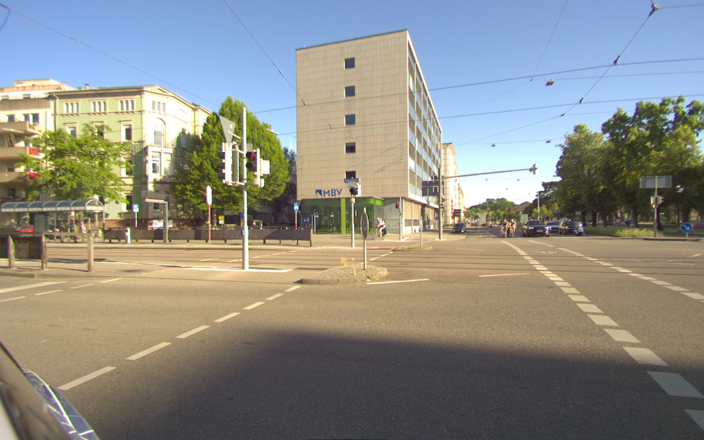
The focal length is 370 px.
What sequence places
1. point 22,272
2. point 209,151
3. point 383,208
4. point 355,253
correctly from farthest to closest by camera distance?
point 383,208, point 209,151, point 355,253, point 22,272

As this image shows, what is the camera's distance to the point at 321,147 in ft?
147

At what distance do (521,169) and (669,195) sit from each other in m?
22.8

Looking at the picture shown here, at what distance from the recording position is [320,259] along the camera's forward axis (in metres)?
14.0

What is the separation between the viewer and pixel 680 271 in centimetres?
911

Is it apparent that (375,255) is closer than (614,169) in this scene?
Yes

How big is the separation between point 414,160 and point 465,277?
136 ft

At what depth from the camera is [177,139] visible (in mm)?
44206

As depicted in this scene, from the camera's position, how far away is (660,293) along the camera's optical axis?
20.9 feet

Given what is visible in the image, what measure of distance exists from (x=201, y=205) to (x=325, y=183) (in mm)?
14831

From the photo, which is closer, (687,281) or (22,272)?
(687,281)

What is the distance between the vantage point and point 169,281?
8.76 meters

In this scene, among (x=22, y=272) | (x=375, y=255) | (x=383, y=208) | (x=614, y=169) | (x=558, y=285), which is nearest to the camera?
(x=558, y=285)

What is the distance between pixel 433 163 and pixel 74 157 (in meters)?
58.5

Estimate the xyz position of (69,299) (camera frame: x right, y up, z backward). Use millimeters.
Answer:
(-5301, -1500, -7005)

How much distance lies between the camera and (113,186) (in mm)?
37476

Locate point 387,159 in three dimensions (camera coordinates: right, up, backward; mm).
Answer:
(4757, 6615, -42154)

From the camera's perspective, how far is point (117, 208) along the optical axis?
41.4m

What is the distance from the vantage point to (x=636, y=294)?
6273 mm

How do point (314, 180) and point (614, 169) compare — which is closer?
point (314, 180)

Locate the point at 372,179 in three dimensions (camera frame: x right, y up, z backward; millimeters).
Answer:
(2999, 4459, -42655)

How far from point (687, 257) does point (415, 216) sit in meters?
39.9

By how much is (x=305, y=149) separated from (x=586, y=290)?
4114 cm
